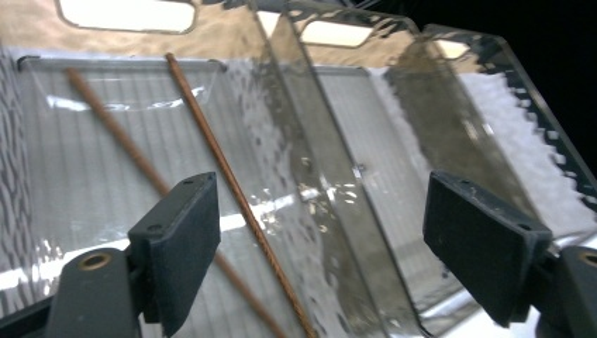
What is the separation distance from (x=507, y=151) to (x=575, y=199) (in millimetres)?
92

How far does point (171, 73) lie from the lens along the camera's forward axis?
0.258m

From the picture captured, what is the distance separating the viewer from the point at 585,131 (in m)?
0.811

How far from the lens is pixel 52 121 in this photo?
0.202 metres

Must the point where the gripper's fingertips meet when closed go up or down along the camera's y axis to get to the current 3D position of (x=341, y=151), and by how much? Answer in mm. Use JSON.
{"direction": "up", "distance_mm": 19}

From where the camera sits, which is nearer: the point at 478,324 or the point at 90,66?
the point at 90,66

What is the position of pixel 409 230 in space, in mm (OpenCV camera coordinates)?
(107, 59, 296)

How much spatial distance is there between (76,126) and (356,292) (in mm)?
213

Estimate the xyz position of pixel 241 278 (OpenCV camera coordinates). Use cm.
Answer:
(-3.9, 7.5, 21.1)

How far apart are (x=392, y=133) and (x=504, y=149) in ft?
0.625

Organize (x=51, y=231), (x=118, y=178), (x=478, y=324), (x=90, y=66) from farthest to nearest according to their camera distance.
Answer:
(x=478, y=324), (x=90, y=66), (x=118, y=178), (x=51, y=231)

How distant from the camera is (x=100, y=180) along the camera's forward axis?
0.200m

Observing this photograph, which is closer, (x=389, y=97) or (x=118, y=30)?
(x=118, y=30)

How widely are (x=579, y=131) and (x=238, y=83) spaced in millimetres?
985

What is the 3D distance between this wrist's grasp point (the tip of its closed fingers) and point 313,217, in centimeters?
8.7

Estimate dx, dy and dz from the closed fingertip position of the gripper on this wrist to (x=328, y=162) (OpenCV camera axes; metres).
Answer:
(0.011, -0.012, 0.097)

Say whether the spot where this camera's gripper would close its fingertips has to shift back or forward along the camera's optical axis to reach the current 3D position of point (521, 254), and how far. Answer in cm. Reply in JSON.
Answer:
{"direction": "back", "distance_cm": 4.6}

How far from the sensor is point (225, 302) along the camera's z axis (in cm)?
20.1

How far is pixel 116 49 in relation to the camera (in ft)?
0.776

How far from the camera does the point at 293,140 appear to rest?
20.3 centimetres

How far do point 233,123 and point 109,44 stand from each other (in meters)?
0.108

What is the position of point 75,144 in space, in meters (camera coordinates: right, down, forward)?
(-0.149, -0.017, 0.202)

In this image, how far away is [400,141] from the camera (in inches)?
13.68

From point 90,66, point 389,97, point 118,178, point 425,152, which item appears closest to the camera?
point 118,178

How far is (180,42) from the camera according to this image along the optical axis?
252mm

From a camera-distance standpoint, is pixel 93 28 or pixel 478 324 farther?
pixel 478 324

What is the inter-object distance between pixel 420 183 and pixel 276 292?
20.0 centimetres
